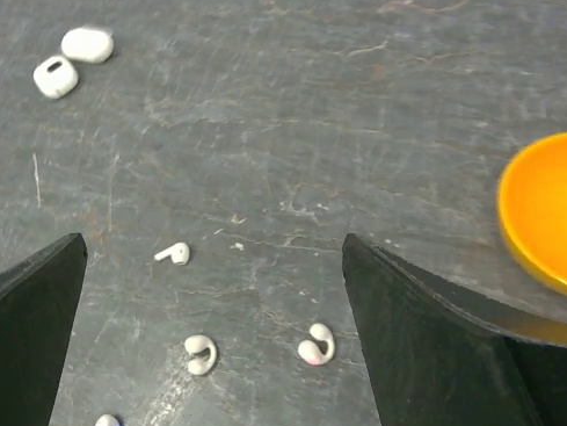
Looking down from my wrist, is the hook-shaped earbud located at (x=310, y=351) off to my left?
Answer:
no
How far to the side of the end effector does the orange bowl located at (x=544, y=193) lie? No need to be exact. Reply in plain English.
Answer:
Looks like 9 inches right.
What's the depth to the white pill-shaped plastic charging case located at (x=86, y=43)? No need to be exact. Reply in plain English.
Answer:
20 inches from the camera.
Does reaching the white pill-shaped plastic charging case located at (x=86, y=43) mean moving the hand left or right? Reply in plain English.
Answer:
Left for the white pill-shaped plastic charging case located at (x=86, y=43).
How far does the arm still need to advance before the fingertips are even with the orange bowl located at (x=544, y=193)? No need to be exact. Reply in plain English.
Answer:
Close to 4 inches.
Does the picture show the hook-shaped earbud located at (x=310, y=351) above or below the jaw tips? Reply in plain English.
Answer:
In the picture, the hook-shaped earbud located at (x=310, y=351) is below the jaw tips.
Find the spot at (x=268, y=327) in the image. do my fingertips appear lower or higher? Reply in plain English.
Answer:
In the image, the fingertips appear higher than the spot at (x=268, y=327).
